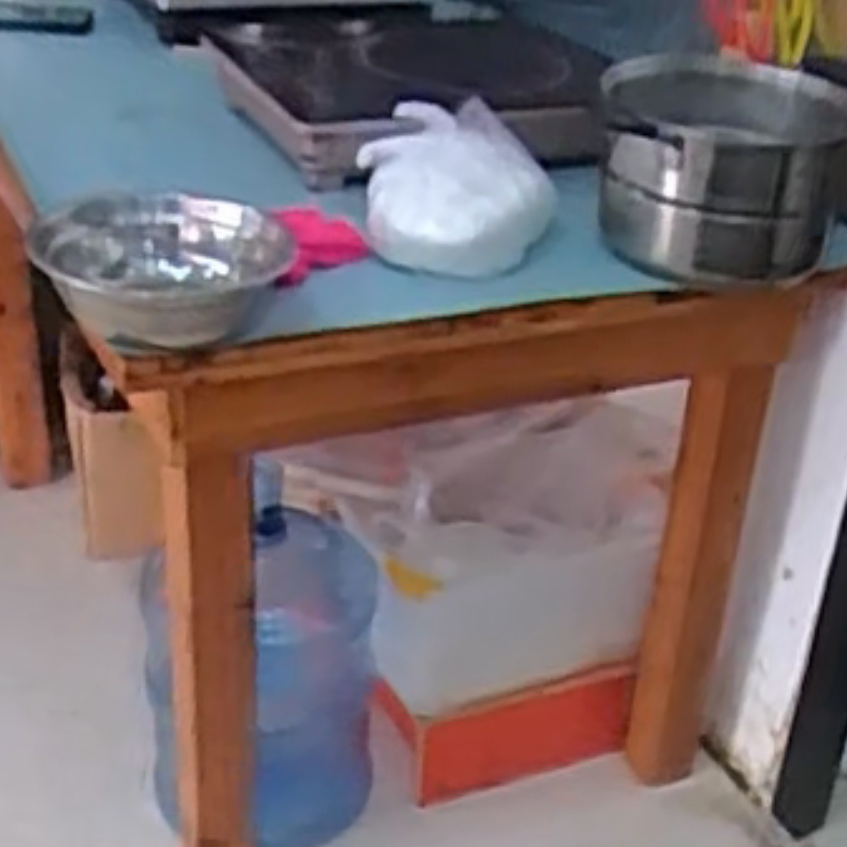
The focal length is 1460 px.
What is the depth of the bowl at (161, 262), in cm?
121.6
